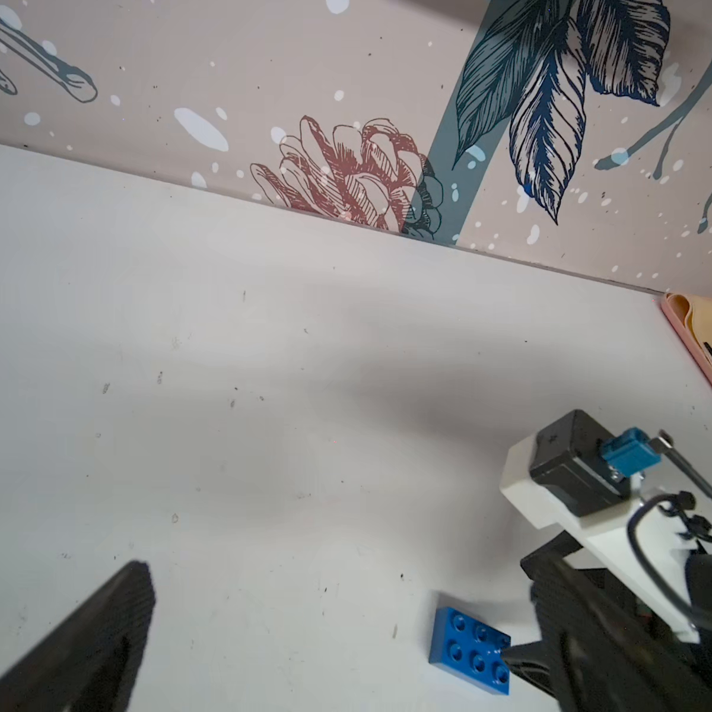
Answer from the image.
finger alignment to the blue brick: Right: 0.083 meters, down: 0.192 meters
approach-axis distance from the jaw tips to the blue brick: 0.091 meters
